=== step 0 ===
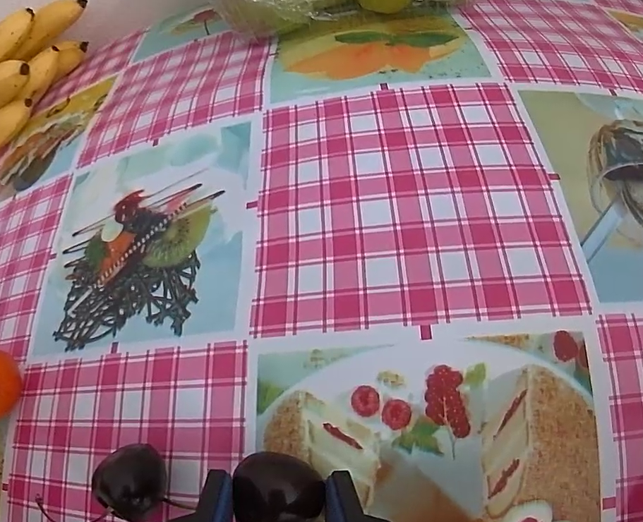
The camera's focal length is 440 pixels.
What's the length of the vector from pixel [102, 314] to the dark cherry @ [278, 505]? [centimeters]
Just about 12.1 cm.
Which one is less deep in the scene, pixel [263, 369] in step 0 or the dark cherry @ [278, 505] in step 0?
It looks like the dark cherry @ [278, 505] in step 0 is nearer.
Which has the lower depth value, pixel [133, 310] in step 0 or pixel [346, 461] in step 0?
It's pixel [346, 461] in step 0.
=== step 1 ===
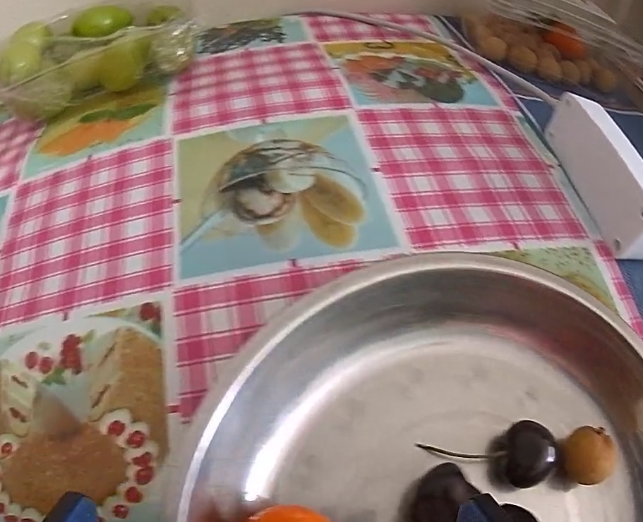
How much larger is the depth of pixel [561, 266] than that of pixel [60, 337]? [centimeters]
3.0 cm behind.
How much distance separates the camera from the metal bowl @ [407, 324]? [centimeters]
Looks like 18.5 cm.
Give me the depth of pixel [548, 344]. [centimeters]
The depth is 18.3 cm.
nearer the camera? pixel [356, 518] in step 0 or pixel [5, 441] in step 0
Going with pixel [356, 518] in step 0.
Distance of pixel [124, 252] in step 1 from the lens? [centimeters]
Pixel [124, 252] in step 1 sits about 22.5 cm away.
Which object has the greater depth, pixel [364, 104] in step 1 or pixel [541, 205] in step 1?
Looks like pixel [364, 104] in step 1.
